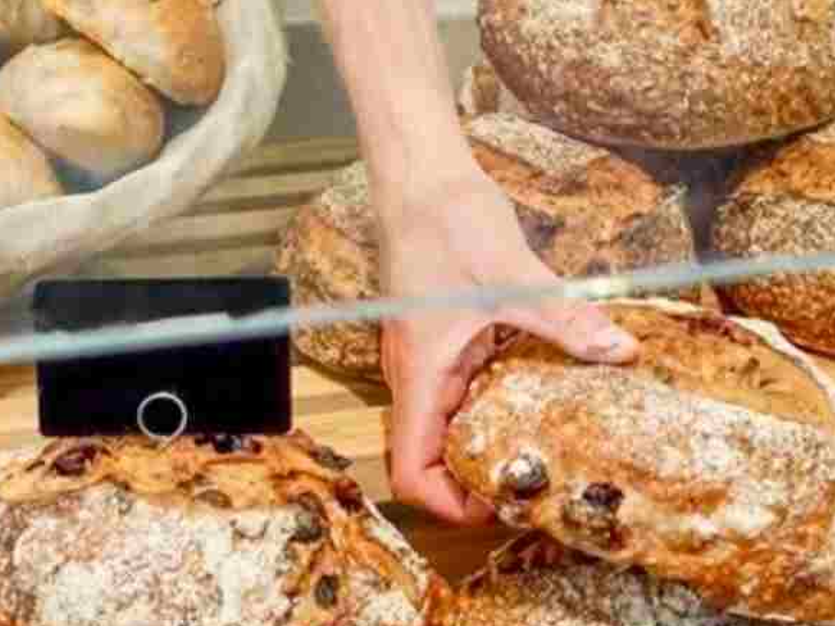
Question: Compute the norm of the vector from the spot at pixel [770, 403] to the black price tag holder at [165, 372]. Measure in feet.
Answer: 1.0 feet

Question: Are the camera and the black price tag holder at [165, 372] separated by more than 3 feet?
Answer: yep

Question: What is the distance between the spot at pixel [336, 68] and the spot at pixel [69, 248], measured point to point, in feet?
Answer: 0.5 feet

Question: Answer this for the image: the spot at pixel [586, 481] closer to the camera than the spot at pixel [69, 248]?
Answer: nope

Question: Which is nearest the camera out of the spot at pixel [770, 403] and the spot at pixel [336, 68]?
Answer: the spot at pixel [336, 68]

